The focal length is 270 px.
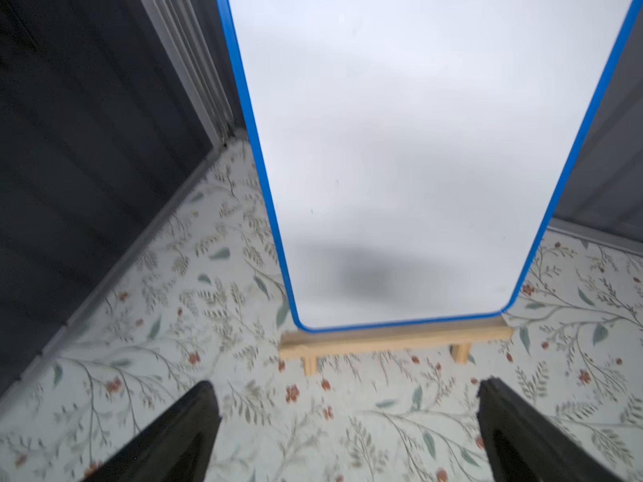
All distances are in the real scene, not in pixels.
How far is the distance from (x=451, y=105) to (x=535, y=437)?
15.5 cm

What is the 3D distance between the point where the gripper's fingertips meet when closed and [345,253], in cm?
12.7

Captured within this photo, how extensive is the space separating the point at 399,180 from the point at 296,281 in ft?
0.375

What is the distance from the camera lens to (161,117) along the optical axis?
1.497 ft

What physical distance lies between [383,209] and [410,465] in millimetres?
258

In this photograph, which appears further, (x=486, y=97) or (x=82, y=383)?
(x=82, y=383)

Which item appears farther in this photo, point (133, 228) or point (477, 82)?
point (133, 228)

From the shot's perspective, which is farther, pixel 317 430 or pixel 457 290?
pixel 317 430

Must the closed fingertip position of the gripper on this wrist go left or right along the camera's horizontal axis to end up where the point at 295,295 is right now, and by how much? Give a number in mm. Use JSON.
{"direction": "left", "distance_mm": 30}

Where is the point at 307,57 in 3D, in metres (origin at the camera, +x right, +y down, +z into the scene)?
(-0.007, -0.092, 0.146)

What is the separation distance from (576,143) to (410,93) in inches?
4.49

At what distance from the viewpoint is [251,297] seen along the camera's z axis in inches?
15.24

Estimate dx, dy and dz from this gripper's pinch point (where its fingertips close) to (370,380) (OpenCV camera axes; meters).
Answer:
(0.051, 0.106, 0.223)

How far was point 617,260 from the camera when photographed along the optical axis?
0.361 m

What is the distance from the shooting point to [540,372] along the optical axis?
302 millimetres

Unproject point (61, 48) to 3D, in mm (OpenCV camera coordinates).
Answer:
(-302, -211, 345)

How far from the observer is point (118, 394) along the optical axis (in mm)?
339

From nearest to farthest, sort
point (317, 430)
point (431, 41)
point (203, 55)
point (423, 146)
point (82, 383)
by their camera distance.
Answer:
point (431, 41)
point (423, 146)
point (317, 430)
point (82, 383)
point (203, 55)

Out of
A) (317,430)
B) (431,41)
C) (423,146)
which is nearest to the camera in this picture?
(431,41)

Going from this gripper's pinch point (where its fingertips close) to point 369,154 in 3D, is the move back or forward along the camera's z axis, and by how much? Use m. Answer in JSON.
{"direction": "forward", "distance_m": 0.078}

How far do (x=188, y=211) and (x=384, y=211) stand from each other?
396 millimetres

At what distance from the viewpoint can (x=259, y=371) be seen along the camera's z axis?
33.5 centimetres

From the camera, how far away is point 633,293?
0.336 meters

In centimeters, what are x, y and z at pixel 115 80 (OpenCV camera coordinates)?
(-27.8, -20.6, 39.6)

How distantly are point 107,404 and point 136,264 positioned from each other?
0.179m

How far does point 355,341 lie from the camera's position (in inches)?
10.13

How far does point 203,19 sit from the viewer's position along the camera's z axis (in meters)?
0.414
